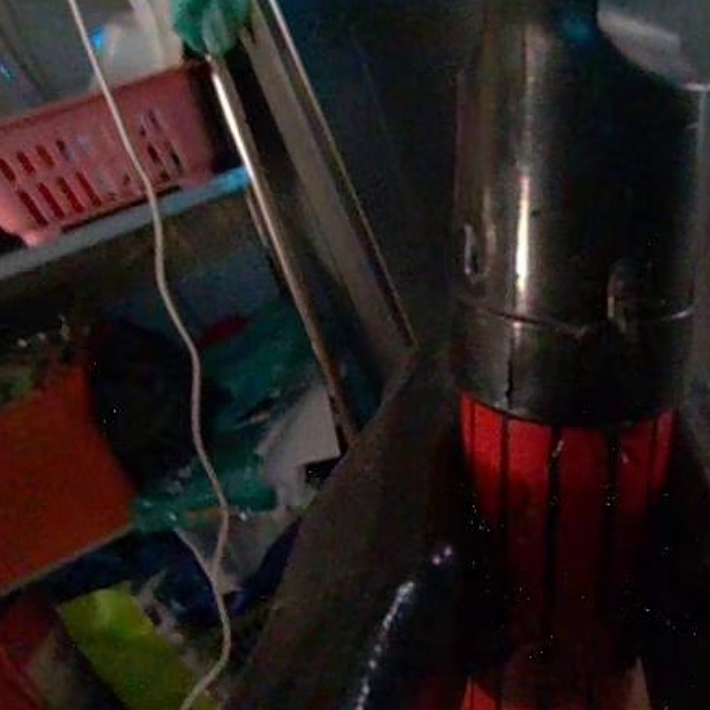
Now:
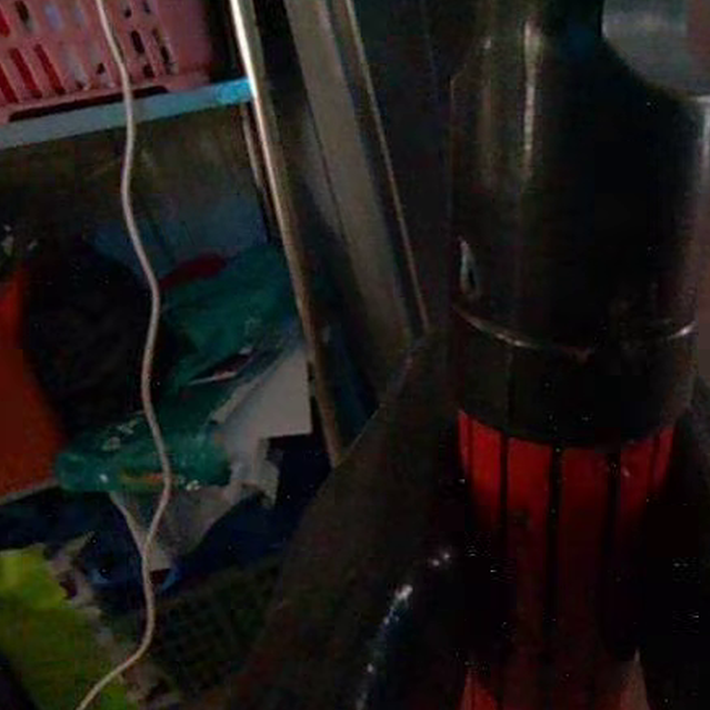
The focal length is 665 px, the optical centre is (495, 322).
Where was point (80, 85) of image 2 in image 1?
[112, 195]
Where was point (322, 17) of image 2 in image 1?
[296, 115]
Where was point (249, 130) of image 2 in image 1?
[253, 208]
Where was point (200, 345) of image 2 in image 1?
[236, 394]
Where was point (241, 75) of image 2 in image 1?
[240, 164]
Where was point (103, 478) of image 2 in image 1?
[171, 516]
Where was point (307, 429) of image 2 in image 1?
[336, 453]
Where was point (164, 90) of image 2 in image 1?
[180, 187]
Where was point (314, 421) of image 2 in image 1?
[341, 446]
